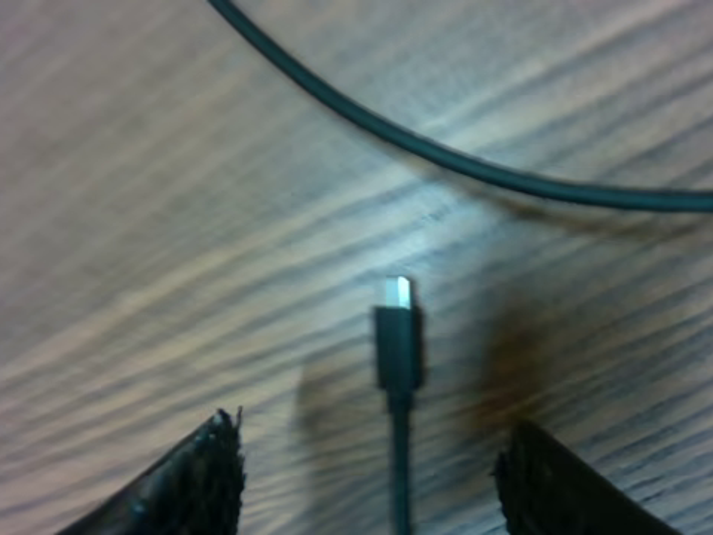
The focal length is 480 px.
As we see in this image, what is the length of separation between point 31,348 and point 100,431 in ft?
0.12

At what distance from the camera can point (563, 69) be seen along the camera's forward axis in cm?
12.1

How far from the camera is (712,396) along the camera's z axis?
0.11m

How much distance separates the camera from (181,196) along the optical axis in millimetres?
146

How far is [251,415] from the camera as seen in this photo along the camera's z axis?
139mm

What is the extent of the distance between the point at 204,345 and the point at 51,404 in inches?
2.20

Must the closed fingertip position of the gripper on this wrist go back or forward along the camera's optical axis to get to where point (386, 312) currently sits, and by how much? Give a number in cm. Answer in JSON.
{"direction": "forward", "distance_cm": 3.0}

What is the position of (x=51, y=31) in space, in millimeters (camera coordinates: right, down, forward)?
(-98, -75, 158)

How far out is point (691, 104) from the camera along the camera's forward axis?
0.11 m

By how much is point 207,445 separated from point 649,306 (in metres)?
0.10

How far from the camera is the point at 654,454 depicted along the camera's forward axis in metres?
0.11

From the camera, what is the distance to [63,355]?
0.505ft

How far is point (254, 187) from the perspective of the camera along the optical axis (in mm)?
140

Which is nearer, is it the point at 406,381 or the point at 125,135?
the point at 406,381

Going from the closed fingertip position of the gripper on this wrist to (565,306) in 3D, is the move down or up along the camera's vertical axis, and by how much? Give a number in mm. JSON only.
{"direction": "up", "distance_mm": 24}

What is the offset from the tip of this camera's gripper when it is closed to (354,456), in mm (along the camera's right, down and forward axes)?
(-5, 17, 37)

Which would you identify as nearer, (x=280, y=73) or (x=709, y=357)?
(x=709, y=357)

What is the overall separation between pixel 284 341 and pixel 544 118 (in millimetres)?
92

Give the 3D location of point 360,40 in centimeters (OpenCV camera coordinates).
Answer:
(0.1, -6.3, 13.4)

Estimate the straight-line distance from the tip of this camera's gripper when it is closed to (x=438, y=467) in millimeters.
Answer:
40

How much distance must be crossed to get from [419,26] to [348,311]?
8.0cm

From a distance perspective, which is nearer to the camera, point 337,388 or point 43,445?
point 337,388

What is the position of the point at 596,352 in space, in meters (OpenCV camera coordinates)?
(0.060, 0.021, 0.117)

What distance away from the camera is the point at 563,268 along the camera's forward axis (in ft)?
0.39

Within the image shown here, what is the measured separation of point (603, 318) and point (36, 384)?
16.9 cm
